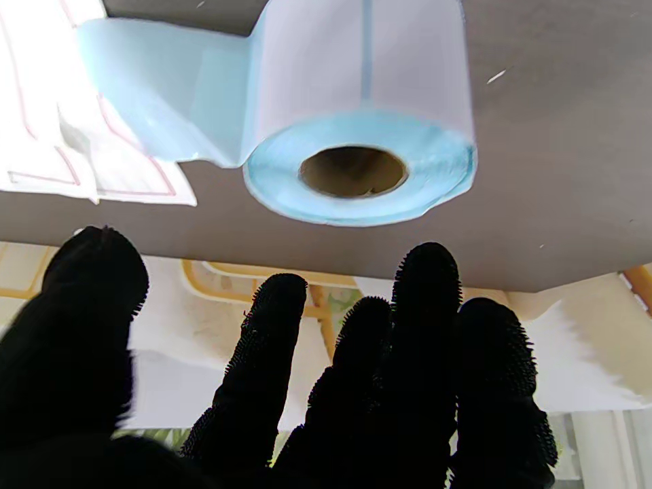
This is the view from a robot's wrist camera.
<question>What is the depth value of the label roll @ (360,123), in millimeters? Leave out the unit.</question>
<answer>114</answer>
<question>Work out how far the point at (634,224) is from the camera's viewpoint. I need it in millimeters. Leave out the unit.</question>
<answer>328</answer>
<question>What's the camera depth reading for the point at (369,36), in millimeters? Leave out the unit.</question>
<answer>112</answer>
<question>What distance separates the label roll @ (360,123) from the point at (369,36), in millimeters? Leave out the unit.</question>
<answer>24</answer>
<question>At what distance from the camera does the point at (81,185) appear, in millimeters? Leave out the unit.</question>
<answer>282</answer>
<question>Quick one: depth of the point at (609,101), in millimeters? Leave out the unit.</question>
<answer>187</answer>
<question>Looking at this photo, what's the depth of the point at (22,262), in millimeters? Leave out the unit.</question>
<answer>416</answer>
